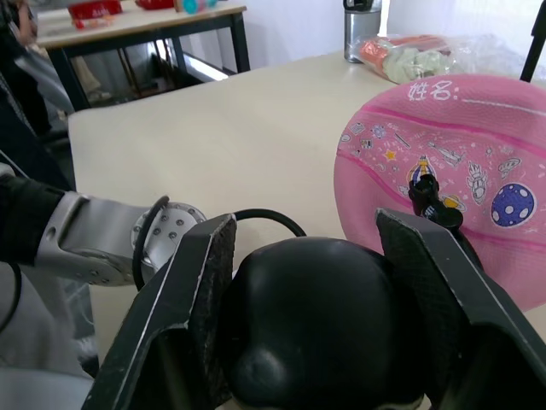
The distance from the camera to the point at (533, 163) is 0.182 m.
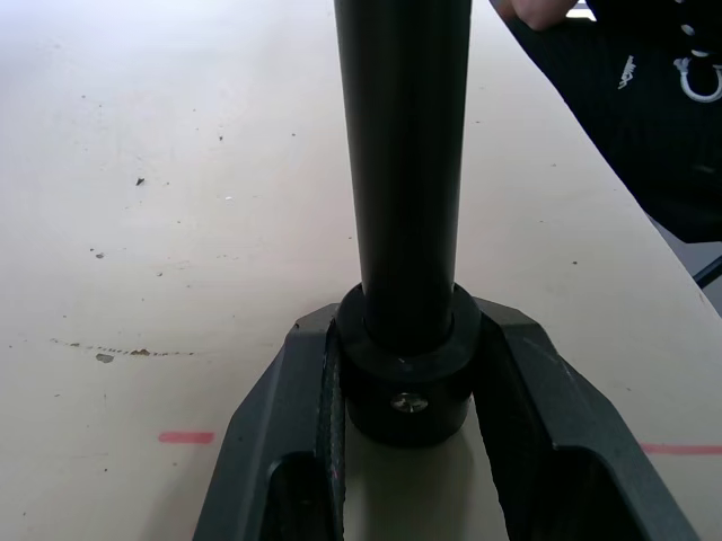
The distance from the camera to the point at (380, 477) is 0.089 m.
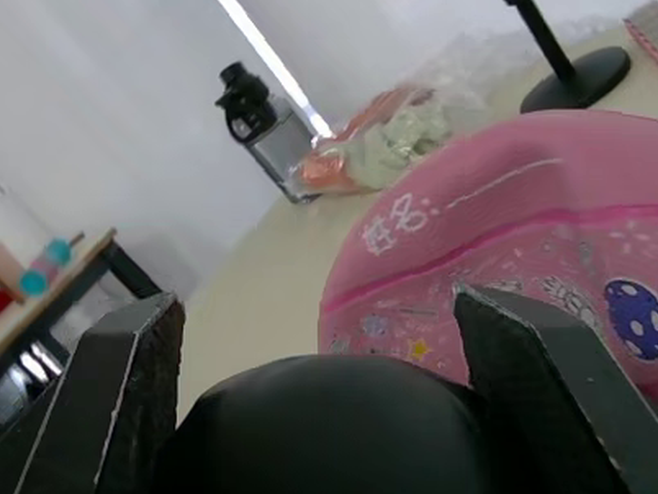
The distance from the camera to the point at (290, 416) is 0.073 m.
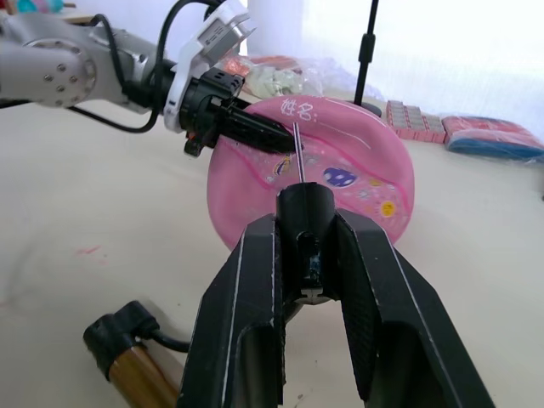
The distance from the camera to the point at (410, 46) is 0.653 m.
